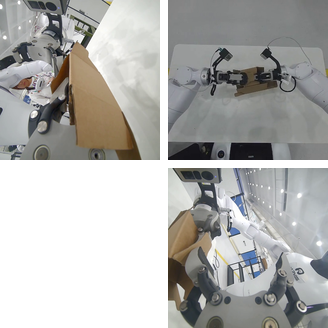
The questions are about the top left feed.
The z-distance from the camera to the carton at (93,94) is 75 millimetres.
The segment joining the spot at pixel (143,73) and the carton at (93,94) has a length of 184 millimetres.
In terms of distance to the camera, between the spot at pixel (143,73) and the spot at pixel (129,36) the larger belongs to the spot at pixel (129,36).
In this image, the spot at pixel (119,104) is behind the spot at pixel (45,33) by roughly 61 millimetres.
